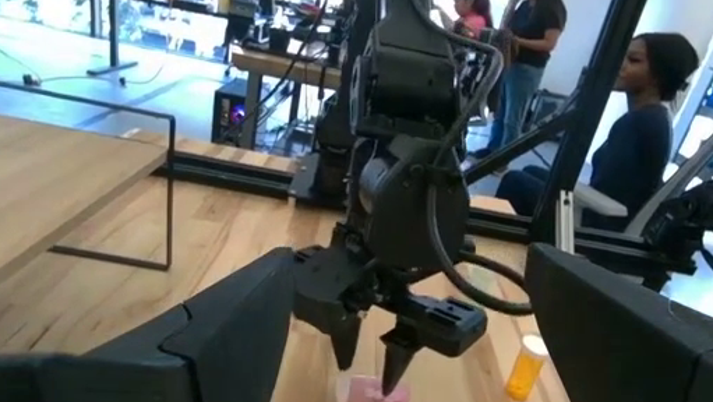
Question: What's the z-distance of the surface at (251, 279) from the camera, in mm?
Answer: 86 mm

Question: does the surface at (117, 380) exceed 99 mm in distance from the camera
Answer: No

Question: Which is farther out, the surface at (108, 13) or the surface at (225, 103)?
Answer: The surface at (108, 13)

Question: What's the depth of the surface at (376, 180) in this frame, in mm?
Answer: 273 mm

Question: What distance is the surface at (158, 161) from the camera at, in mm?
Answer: 444 mm

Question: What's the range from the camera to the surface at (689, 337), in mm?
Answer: 61 mm

